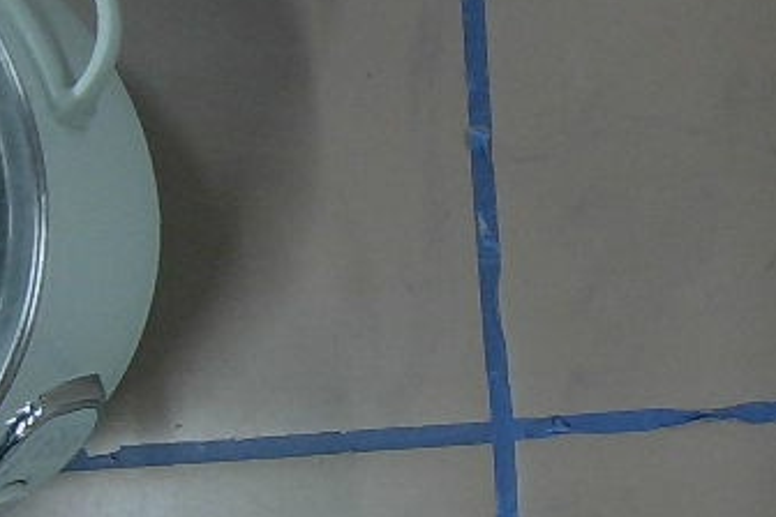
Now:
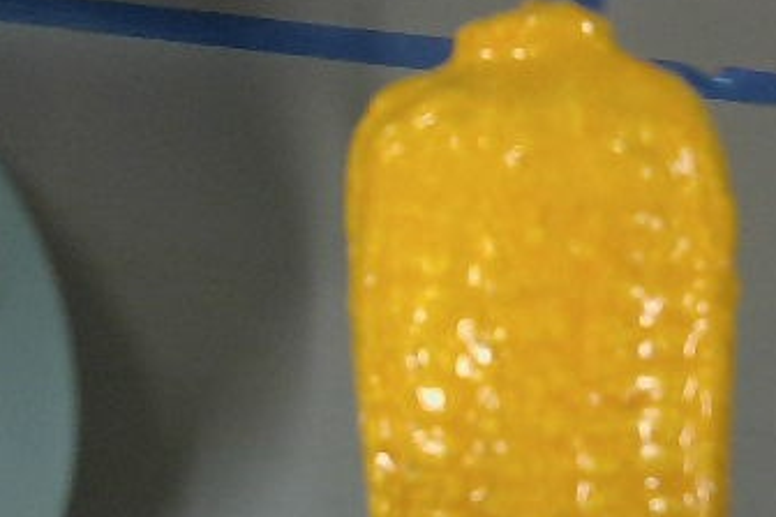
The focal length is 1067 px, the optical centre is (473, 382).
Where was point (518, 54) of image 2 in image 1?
moved
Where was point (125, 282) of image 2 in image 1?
[168, 98]
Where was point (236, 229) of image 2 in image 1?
[241, 44]
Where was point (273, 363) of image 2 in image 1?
[284, 137]
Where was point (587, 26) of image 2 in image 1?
moved
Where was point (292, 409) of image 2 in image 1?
[303, 168]
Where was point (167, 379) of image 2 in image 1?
[210, 163]
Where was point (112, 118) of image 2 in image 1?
out of view
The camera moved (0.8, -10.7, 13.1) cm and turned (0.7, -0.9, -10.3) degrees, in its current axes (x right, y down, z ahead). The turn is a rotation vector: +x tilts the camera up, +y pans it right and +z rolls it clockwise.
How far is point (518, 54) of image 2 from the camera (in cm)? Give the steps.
Same point in image 1: it moved, so can't triangulate
Estimated depth ≈ 10.4 cm
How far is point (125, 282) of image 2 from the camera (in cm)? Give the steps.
Same point in image 1: (168, 98)
Lens distortion: small
Without the rotation = (168, 98) rotated by (-0.7, 0.9, 10.3) degrees = (241, 65)
Parallax in y = 65 − 282 = -217 px
Pixels from centre = 65 − 382 = -317 px
Depth = (focal length × move down − pixels from centre × move ahead) / parallax = (1067 × (-10.7) − (-317) × 13.1) / (-217) = (-11416.9 − (-4152.7)) / (-217) = -7264.2 / (-217) = 33.5 cm
